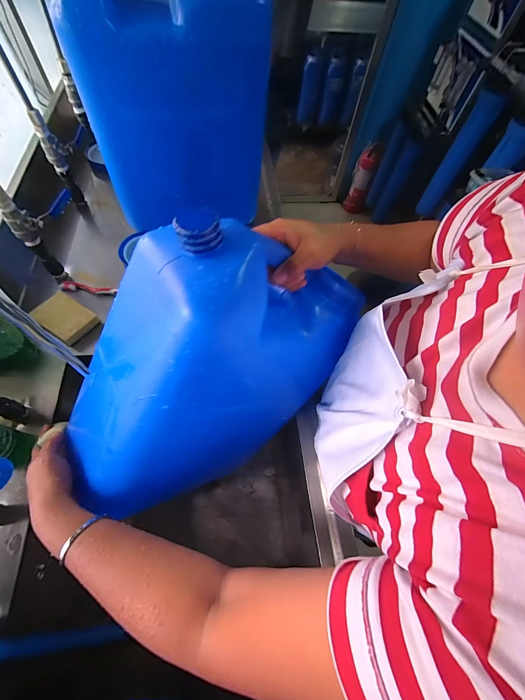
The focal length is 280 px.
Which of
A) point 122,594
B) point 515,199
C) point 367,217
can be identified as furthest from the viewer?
point 367,217

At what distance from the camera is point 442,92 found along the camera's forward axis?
4.712 ft

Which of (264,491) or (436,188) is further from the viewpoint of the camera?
(436,188)

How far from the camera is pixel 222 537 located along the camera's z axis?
710mm

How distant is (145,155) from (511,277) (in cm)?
61.0

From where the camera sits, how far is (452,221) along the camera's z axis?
318mm

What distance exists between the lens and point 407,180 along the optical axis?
1823mm

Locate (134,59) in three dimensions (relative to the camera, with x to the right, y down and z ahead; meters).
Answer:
(-0.194, -0.438, 0.419)

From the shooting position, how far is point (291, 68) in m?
1.02

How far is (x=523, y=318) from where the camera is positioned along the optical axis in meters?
0.18

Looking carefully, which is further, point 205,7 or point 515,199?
point 205,7

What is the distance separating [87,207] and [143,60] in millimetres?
429

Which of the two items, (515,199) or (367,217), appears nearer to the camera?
(515,199)

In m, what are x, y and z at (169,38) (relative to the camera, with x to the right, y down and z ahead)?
(-0.137, -0.463, 0.413)

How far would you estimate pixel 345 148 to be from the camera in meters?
1.98

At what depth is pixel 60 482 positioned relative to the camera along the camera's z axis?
326mm

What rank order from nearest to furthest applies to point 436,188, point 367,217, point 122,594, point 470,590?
point 470,590 → point 122,594 → point 436,188 → point 367,217

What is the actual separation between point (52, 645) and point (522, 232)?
2.295ft

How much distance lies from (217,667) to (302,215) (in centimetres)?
241.2

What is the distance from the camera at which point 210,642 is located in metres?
0.23

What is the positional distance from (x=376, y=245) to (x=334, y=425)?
0.801 feet

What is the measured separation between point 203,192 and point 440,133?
1.56 meters

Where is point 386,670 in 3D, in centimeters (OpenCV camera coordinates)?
(6.5, 16.9, 14.6)
